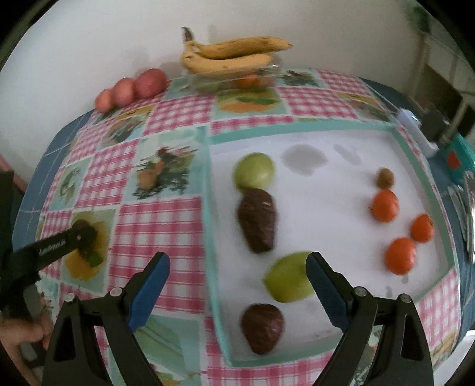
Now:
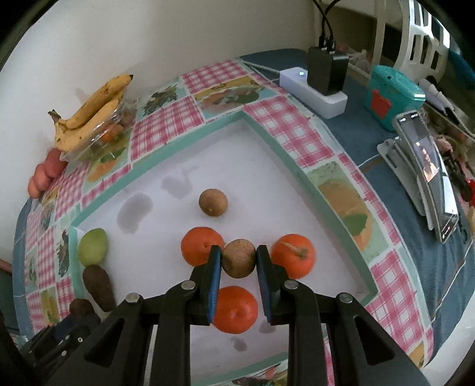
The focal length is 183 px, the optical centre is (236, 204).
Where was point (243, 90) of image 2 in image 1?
[375, 109]
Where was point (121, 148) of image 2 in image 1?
[270, 99]
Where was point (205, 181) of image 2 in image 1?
[370, 162]
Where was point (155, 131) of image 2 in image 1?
[313, 103]
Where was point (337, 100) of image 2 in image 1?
[434, 147]
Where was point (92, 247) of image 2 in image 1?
[263, 171]
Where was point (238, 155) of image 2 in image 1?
[387, 155]
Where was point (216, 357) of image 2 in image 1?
hidden
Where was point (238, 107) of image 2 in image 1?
[380, 121]
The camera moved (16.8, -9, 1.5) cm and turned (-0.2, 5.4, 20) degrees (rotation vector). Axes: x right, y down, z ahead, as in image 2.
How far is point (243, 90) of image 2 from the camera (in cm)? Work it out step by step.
Same point in image 1: (375, 109)
Lens distortion: too large to triangulate
Depth by eye ~ 26.3 cm
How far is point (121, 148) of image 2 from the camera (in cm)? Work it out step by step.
Same point in image 1: (270, 99)
Lens distortion: too large to triangulate
Depth by eye ~ 26.0 cm
